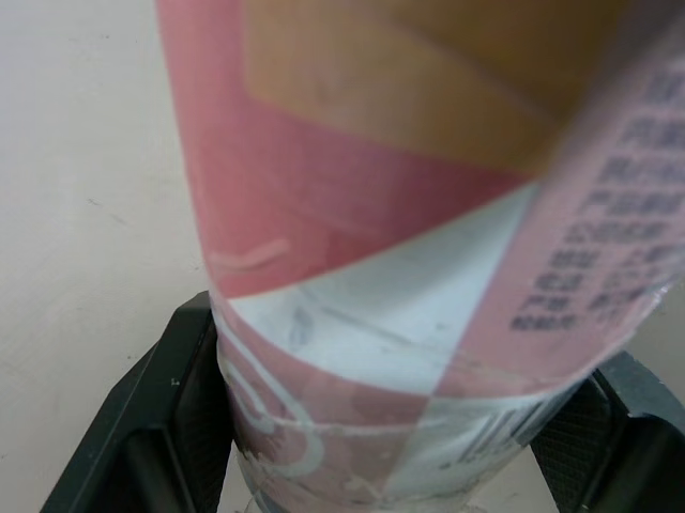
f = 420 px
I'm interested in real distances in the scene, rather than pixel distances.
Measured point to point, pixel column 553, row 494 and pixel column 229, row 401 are 2 in apart.
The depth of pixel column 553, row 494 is 3 in.
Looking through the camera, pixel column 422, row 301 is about 2 in away.
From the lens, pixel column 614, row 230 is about 2 in away.
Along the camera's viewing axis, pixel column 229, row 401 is 3 in out.
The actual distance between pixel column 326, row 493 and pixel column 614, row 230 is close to 2 in.
